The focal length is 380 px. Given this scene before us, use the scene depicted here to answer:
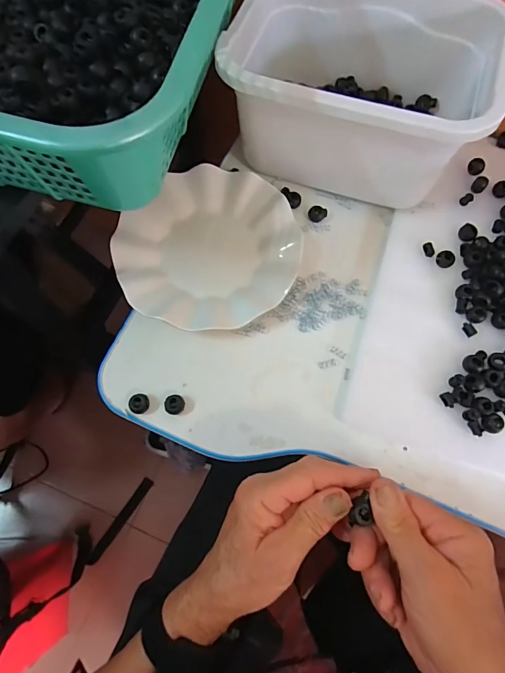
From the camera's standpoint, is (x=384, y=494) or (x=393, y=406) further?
(x=393, y=406)

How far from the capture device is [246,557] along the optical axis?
239mm

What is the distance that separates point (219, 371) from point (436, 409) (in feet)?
0.668

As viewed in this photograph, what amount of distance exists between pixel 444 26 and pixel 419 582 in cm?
49.8

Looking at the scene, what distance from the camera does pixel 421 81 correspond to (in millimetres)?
443

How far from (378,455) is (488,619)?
145 millimetres

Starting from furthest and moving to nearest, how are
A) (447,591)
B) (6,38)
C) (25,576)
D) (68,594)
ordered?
1. (68,594)
2. (25,576)
3. (6,38)
4. (447,591)

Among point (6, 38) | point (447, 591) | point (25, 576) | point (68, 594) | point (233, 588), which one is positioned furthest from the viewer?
point (68, 594)

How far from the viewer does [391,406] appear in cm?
35.6

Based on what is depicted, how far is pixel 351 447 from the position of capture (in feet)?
1.122

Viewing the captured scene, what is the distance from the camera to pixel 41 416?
925 mm

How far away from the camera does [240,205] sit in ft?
1.366

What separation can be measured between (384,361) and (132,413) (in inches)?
9.50

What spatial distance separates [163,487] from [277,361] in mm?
707

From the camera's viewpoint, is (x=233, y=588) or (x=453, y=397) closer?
(x=233, y=588)

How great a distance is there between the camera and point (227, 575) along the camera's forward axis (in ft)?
0.791

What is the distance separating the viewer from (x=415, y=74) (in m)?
0.439

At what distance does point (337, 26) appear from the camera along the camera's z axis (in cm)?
43.1

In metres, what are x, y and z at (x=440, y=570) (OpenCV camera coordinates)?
(0.106, 0.133, 0.216)

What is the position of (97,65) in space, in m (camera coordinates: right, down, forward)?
(-0.121, -0.211, 0.303)

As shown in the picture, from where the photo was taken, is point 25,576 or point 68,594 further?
point 68,594

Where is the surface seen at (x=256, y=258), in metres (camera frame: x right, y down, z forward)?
(0.004, -0.081, 0.400)

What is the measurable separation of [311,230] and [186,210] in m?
0.137
